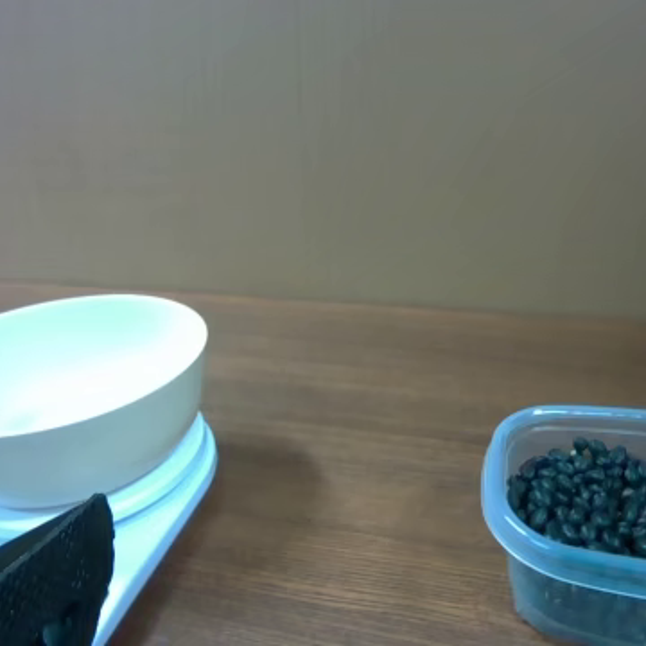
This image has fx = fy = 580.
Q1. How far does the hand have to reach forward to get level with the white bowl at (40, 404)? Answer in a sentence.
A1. The forward offset of the white bowl at (40, 404) from the gripper's fingertips along the tool axis is 25.6 centimeters.

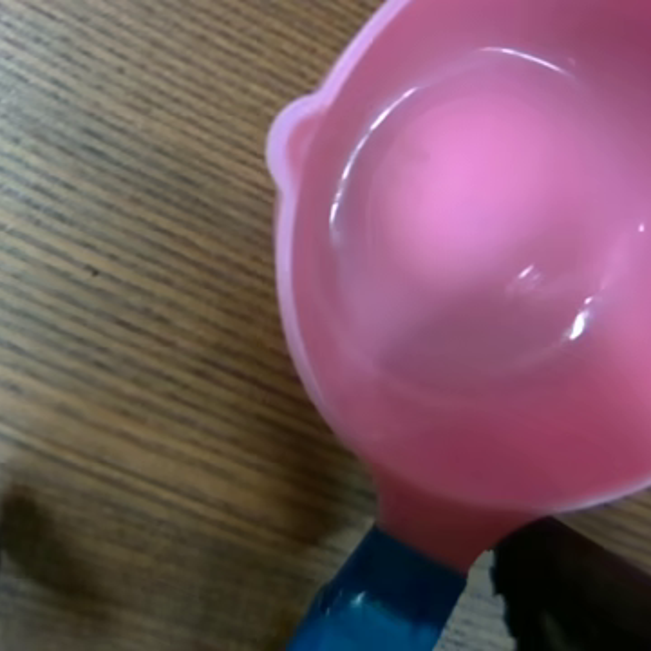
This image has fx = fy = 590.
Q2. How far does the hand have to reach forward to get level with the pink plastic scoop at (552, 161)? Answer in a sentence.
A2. The forward offset of the pink plastic scoop at (552, 161) from the gripper's fingertips along the tool axis is 2.0 centimeters.

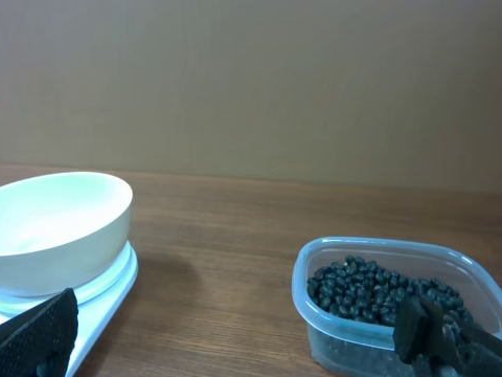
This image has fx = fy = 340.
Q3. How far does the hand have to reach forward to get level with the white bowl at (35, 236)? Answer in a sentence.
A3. The forward offset of the white bowl at (35, 236) from the gripper's fingertips along the tool axis is 25.5 centimeters.

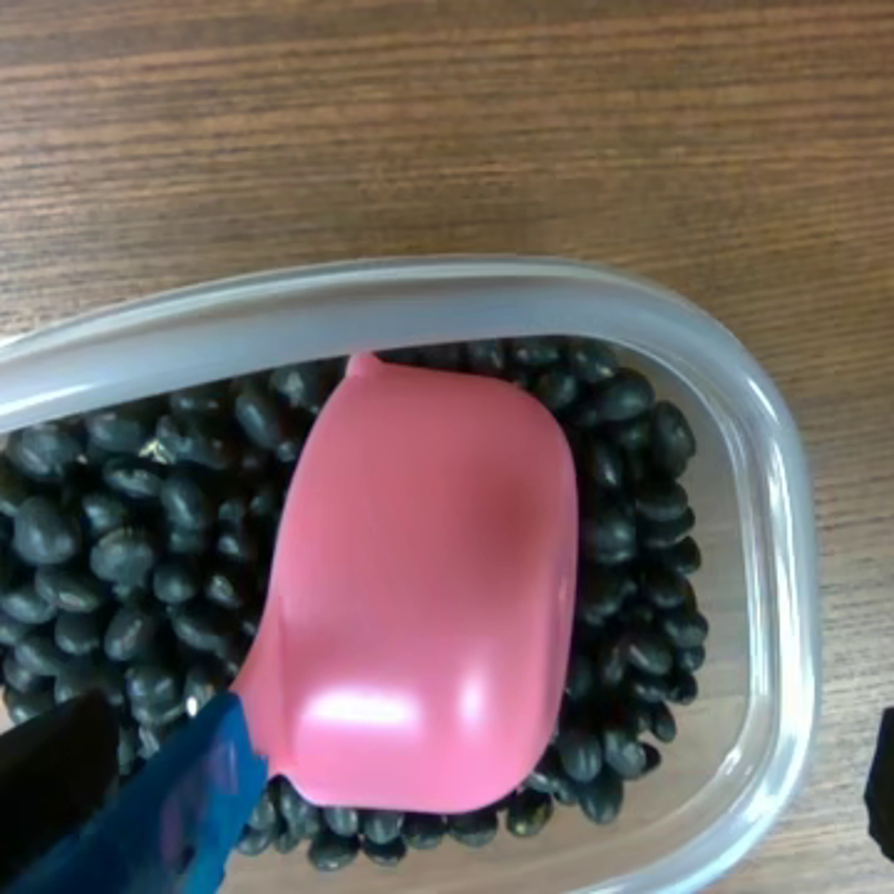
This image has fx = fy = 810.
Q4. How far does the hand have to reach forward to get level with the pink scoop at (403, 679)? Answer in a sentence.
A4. The forward offset of the pink scoop at (403, 679) from the gripper's fingertips along the tool axis is 2.0 centimeters.

